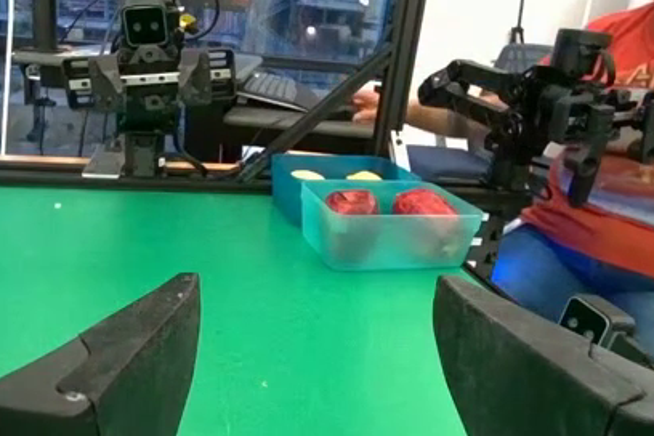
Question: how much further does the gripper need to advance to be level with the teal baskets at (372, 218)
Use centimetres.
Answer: Roughly 40.2 cm.

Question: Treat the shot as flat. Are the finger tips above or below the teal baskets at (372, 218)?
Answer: Below.

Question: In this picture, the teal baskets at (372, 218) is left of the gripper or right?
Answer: Right.

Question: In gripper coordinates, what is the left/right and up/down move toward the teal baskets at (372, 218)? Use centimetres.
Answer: Right: 9.1 cm; down: 13.8 cm.

